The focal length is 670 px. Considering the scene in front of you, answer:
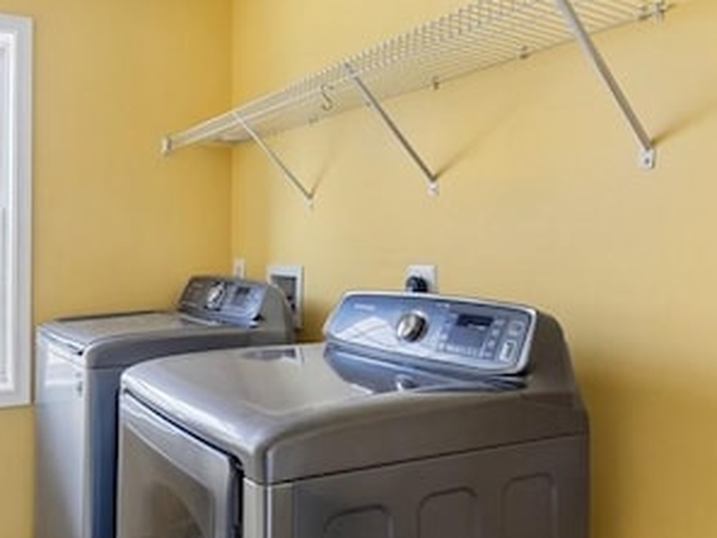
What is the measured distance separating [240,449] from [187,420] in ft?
0.64

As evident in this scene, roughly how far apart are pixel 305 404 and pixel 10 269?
5.95 ft

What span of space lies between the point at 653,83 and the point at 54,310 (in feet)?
6.85

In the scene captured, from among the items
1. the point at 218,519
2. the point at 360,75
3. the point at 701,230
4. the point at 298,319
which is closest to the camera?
the point at 218,519

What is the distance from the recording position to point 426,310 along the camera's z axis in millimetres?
1503

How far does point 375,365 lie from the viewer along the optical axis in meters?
1.49

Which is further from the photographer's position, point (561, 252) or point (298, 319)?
point (298, 319)

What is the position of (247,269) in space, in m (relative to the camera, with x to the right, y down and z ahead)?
(-0.48, 0.00, 2.74)

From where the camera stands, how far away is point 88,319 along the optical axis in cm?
233

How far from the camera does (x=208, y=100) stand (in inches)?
112

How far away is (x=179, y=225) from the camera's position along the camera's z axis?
2.75 meters

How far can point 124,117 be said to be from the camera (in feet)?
8.61

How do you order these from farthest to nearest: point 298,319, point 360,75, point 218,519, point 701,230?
point 298,319 > point 360,75 > point 701,230 > point 218,519

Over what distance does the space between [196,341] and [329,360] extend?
0.64 m

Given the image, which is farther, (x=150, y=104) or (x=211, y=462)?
(x=150, y=104)

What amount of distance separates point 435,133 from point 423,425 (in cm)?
97

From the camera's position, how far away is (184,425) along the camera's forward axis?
3.79ft

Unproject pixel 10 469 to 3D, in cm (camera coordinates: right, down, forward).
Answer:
(-135, 78, 238)

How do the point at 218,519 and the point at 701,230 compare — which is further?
the point at 701,230

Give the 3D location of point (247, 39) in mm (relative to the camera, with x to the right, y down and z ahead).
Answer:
(-483, -961, 2787)

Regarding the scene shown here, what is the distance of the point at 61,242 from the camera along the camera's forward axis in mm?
2468

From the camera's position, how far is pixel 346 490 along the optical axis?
1.02m

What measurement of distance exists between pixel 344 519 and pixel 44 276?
6.19ft
